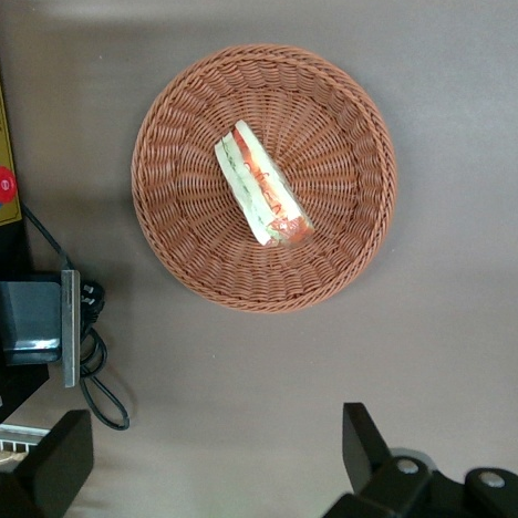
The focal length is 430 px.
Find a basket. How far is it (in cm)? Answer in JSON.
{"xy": [317, 122], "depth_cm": 48.9}
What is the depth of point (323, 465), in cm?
63.7
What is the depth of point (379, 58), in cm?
48.1
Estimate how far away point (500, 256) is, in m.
0.537
